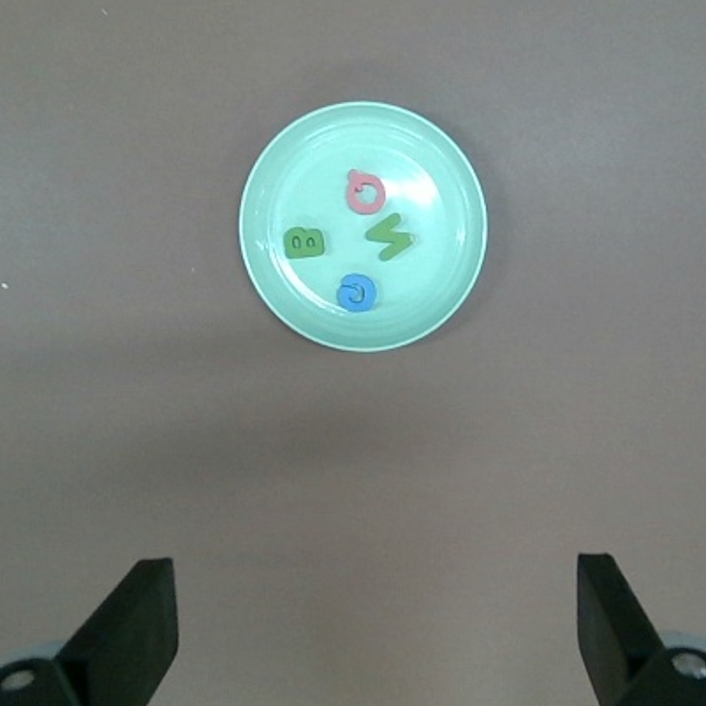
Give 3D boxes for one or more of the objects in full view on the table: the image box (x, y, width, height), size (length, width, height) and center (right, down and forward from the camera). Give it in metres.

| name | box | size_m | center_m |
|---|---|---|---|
| light green plate | [239, 102, 249, 250] | [0.196, 0.195, 0.015] | [0.009, -0.102, 0.560] |

